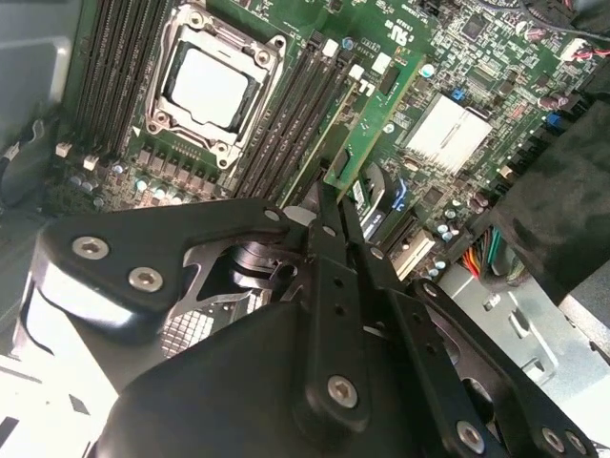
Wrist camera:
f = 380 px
Distance of the point at (313, 343) from the lens? Tell me briefly. Approximately 2.9in.
Which is nearest the camera out of the point at (174, 33) and the point at (303, 425)? Tell me briefly. The point at (303, 425) is nearer.
How far off is the point at (376, 33) from whoever took this picture? Tell me briefly. Approximately 9.4in.
